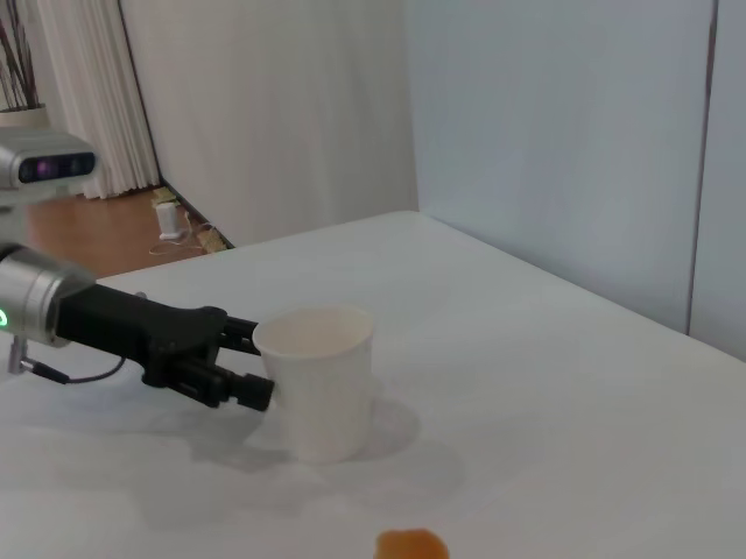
**Question:** Figure out the length of the cup.
**Answer:** 97 millimetres

**Question:** Check whether the width of the cup is under 30 millimetres. True or false?
**Answer:** False

**Question:** What's the depth to the cup?
**Answer:** 458 millimetres

